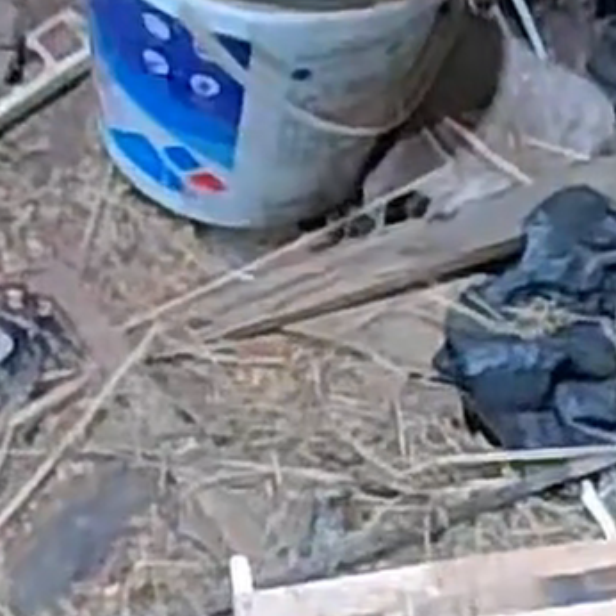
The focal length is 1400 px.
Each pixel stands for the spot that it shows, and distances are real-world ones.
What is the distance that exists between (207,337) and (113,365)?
7.6 cm

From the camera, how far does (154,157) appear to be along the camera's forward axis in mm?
1139

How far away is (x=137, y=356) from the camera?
3.512ft

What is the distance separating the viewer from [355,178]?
45.08 inches

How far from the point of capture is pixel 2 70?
122.1 centimetres

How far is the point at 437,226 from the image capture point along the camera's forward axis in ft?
3.657

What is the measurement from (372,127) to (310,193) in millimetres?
80

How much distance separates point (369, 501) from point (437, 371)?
11.5 centimetres

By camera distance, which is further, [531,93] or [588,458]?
[531,93]

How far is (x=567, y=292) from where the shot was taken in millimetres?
1048

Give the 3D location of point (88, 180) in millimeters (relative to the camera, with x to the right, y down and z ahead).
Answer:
(-185, -108, 1189)

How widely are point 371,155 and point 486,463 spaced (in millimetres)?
292

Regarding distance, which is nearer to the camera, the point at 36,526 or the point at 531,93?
the point at 36,526

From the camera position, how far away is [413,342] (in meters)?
1.055

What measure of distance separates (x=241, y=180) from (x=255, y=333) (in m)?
0.120

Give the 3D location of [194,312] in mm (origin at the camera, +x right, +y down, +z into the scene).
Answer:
(-88, 3, 1104)

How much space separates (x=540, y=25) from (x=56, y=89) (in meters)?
0.458

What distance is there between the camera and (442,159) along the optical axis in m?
1.130

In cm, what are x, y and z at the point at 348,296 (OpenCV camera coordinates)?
(3.2, -1.0, 110.9)

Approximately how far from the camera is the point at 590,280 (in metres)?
1.048
